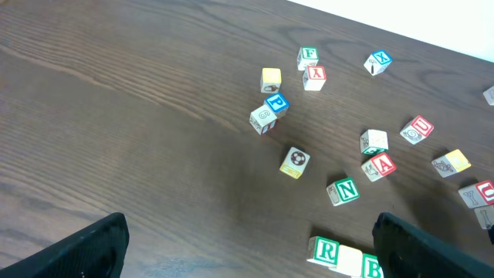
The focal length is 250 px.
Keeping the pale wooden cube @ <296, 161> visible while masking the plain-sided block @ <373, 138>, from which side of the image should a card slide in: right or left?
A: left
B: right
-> B
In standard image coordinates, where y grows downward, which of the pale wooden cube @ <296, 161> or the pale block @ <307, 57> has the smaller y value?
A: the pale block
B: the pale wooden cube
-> A
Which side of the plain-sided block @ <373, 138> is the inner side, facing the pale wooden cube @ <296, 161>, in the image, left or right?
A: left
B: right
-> A
